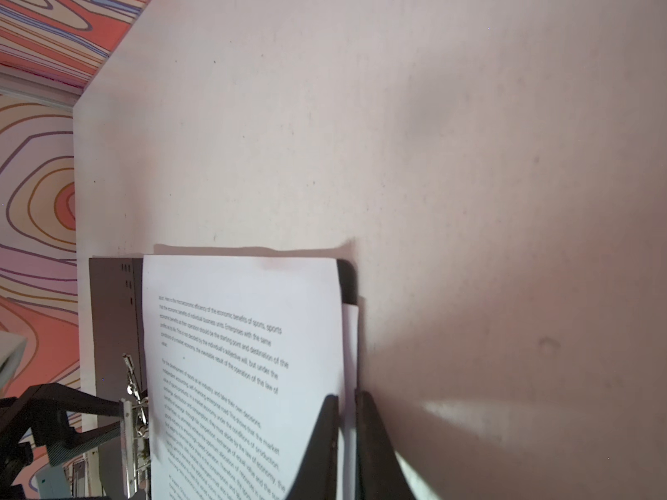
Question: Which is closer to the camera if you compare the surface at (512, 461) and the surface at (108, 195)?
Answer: the surface at (512, 461)

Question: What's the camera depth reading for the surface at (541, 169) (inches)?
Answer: 2.4 inches

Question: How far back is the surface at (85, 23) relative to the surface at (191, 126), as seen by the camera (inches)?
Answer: 6.1 inches

